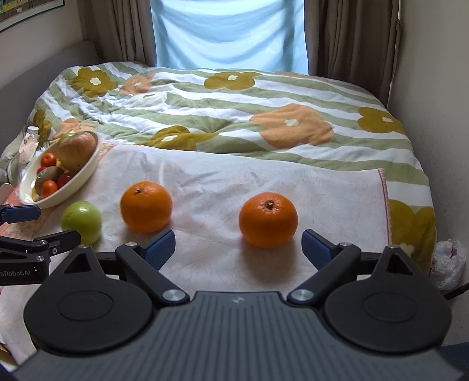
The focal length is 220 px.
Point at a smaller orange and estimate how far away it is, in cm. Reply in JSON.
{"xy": [267, 216], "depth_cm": 19.3}
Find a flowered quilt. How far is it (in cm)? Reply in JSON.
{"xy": [289, 117], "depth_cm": 73.2}
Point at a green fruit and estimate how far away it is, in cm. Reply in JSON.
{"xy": [82, 217], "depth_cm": 19.4}
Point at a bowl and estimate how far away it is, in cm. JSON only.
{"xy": [61, 195], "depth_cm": 24.2}
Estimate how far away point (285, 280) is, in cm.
18.4
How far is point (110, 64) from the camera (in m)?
1.200
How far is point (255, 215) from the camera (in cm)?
19.8
